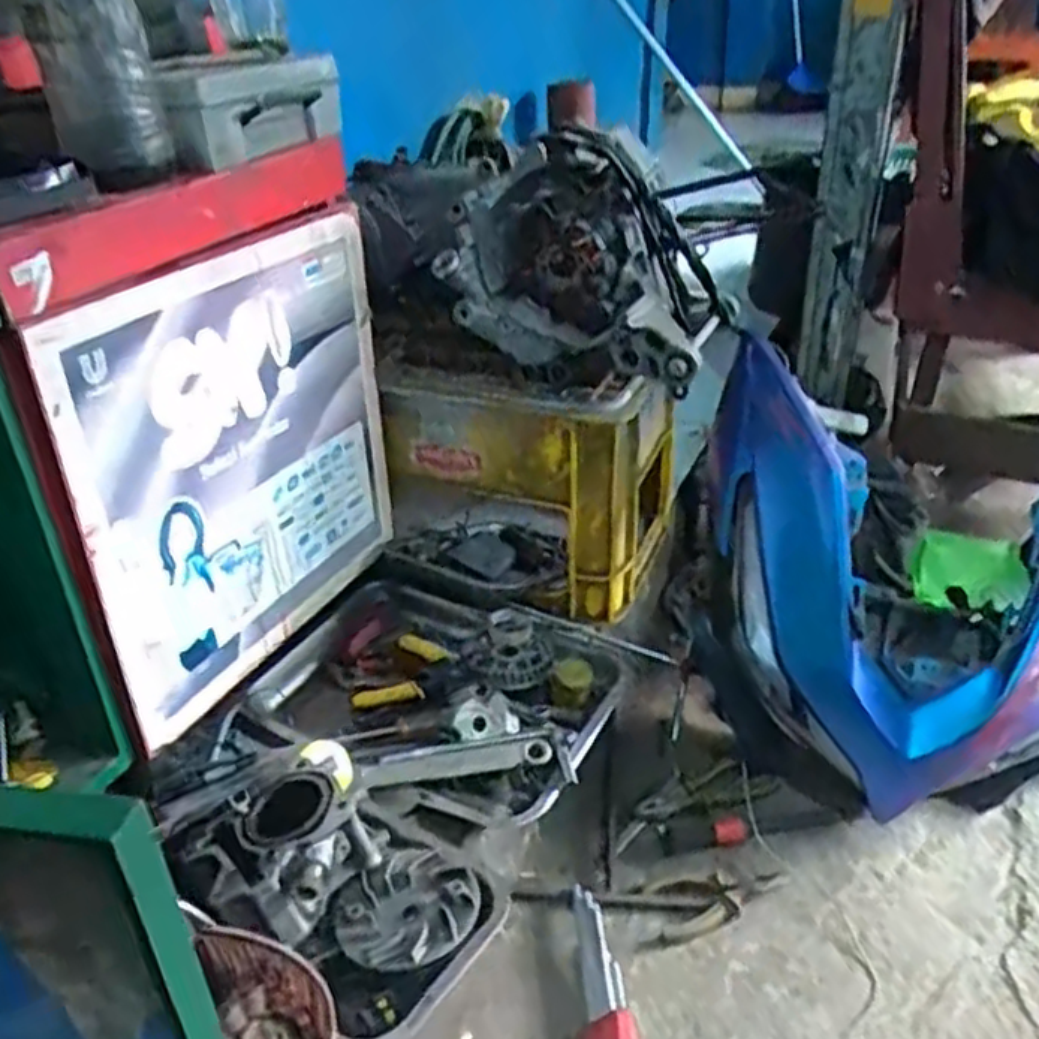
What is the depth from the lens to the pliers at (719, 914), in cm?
89.0
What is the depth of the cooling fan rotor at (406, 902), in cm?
71.7
